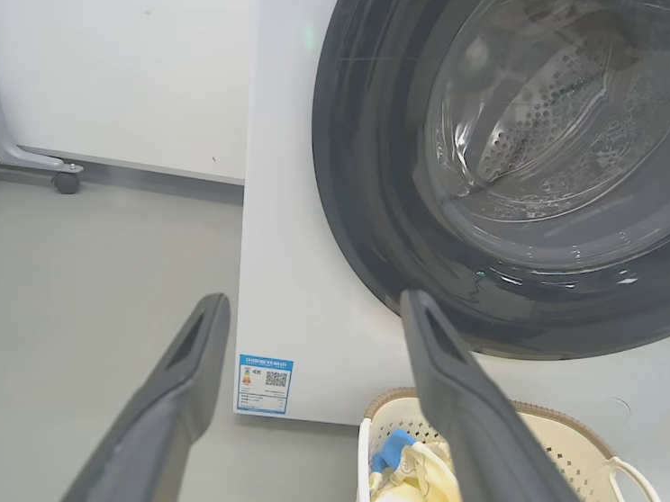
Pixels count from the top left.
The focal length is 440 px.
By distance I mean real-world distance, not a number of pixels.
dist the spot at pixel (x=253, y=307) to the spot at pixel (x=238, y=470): 214 mm
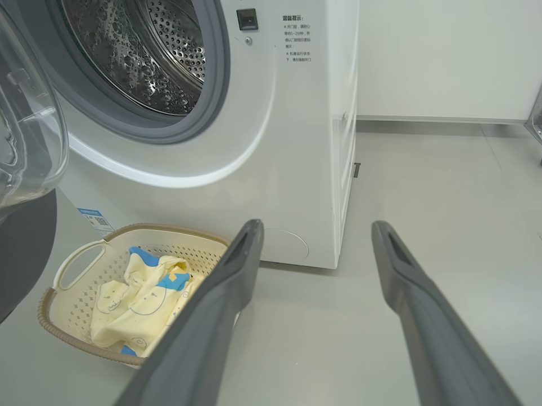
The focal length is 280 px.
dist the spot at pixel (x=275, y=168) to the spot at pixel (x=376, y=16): 626 mm
